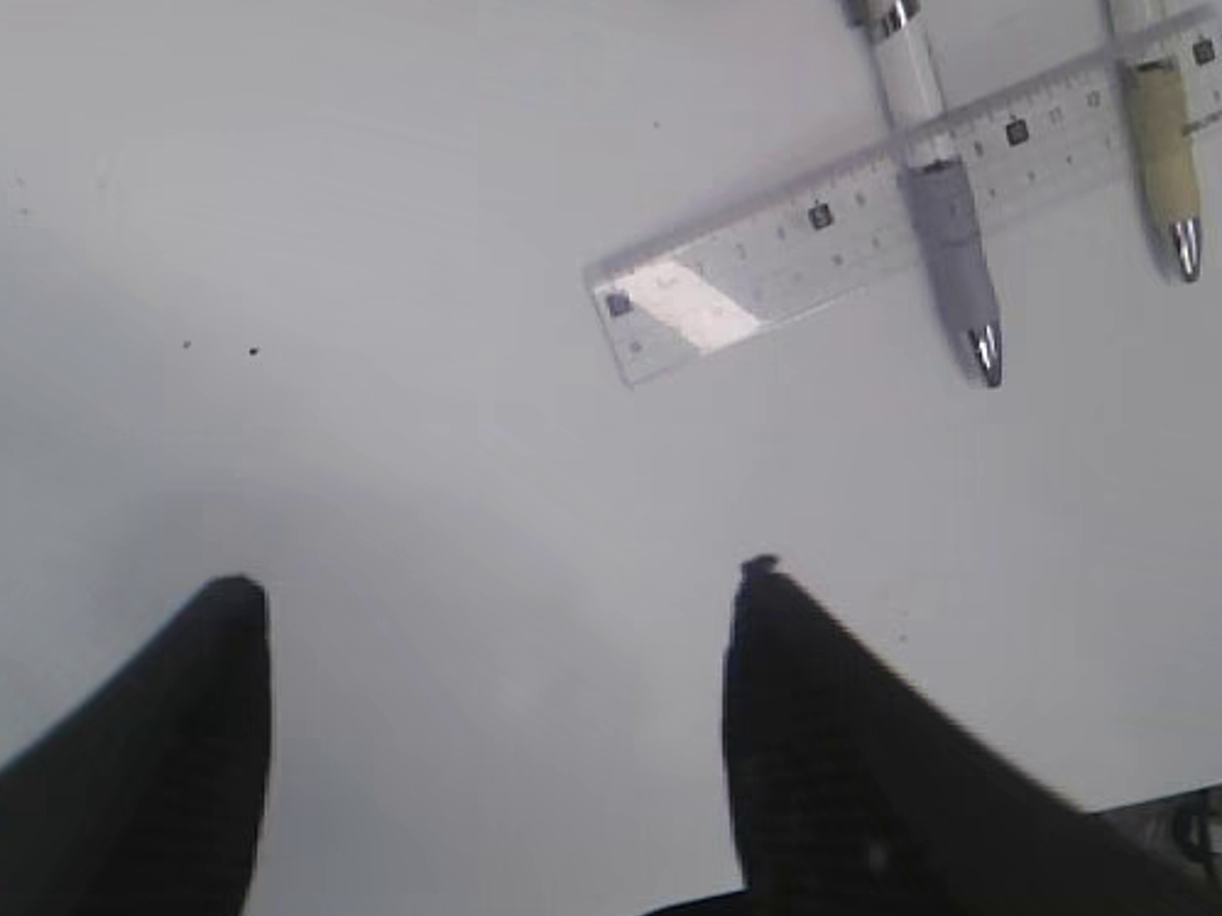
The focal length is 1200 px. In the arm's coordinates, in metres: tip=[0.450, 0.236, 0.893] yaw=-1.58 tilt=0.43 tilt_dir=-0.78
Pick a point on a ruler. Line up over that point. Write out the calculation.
Ruler: pixel (775, 248)
Where the gripper would land: (307, 471)
Offset right in the picture ≈ 0.099 m
Offset up in the picture ≈ 0.044 m
Picture right, in the arm's axes = (cos(yaw), sin(yaw)) = (cos(-1.58), sin(-1.58)) = (-0.009, -1.000)
Picture up, in the arm's axes = (-sin(yaw), cos(yaw)) = (1.000, -0.009)
Move = offset right × picture right + offset up × picture up = 0.099 × (-0.009, -1.000) + 0.044 × (1.000, -0.009) = (0.043, -0.099) m
New position = tip + move = (0.450, 0.236) + (0.043, -0.099) = (0.493, 0.137) m
Distance to move = √(0.043² + (-0.099)²) = 0.108 m
Lined up to begin with (within 0.02 m)? 0.108 ≥ 0.02, so no
